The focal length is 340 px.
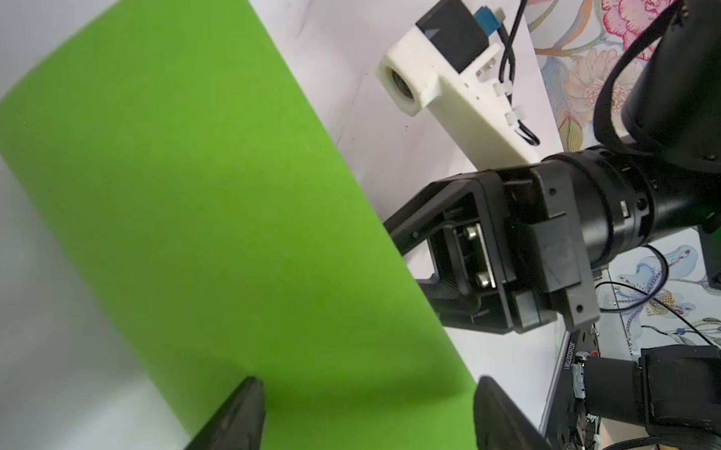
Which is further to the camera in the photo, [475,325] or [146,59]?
[475,325]

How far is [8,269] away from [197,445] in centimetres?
8.4

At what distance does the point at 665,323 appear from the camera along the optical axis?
627mm

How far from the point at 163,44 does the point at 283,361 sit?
0.086 meters

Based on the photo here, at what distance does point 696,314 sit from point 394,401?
2.512 feet

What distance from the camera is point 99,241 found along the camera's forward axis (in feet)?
0.331

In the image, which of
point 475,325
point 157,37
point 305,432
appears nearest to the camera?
point 157,37

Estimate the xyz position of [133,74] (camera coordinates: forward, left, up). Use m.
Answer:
(0.087, 0.058, 0.036)

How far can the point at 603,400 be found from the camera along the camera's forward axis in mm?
382

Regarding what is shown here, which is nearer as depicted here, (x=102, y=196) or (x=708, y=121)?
(x=102, y=196)

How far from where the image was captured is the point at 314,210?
9.0 cm

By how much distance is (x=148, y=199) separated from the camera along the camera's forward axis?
0.093 metres

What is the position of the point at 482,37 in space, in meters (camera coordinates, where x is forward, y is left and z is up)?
(0.156, -0.058, 0.084)

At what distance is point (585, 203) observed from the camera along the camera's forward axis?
6.27 inches

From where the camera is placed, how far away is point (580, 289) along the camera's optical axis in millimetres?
136

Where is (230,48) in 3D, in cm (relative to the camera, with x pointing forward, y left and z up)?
(8.3, 3.2, 4.2)

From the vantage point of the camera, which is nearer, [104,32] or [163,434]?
[104,32]

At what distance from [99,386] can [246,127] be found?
97 millimetres

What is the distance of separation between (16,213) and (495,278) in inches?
6.77

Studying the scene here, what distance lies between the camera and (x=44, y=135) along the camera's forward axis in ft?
0.308

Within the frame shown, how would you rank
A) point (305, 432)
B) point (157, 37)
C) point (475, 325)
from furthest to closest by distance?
1. point (475, 325)
2. point (305, 432)
3. point (157, 37)

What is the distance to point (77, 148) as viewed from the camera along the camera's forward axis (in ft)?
0.304

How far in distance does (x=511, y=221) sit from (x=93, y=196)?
15.1 centimetres
